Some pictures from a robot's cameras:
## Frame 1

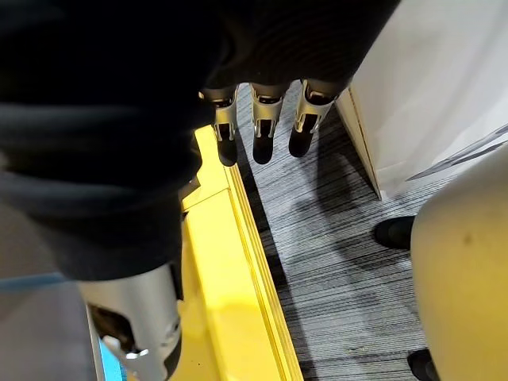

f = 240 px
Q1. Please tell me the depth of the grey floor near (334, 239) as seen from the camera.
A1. Approximately 22.7 inches.

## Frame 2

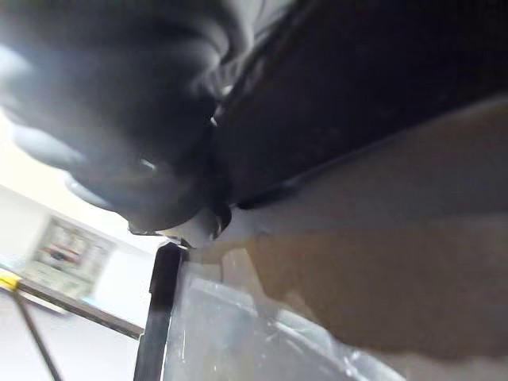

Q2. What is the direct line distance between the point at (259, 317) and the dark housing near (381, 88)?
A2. Approximately 3.7 inches.

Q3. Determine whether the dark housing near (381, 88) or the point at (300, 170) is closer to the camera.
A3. The dark housing near (381, 88).

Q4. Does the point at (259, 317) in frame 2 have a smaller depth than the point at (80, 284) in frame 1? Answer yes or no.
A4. No.

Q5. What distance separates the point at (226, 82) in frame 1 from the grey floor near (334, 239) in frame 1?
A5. Approximately 22.3 inches.

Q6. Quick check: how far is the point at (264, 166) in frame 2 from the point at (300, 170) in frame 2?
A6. Approximately 0.5 inches.

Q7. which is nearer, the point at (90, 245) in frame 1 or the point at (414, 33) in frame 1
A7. The point at (90, 245) in frame 1.

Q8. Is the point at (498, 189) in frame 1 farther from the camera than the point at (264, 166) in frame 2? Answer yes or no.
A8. Yes.

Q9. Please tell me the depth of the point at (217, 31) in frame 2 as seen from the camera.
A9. Approximately 2.1 inches.

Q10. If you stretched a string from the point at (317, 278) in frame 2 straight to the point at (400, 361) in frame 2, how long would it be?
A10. Approximately 1.3 inches.

